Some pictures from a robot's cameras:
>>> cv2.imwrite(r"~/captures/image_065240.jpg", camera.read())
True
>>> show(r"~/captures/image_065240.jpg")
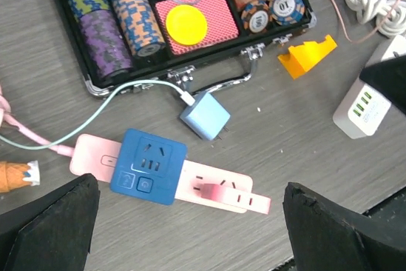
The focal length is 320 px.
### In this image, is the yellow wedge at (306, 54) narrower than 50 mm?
yes

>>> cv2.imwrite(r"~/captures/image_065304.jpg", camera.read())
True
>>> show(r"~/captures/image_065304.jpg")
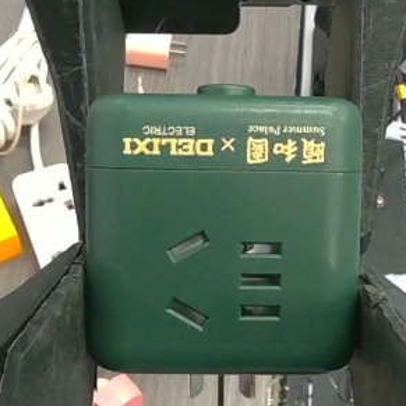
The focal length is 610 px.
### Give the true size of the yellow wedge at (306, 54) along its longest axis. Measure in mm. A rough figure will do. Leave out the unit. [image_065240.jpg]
72

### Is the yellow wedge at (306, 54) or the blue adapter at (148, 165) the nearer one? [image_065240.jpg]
blue adapter

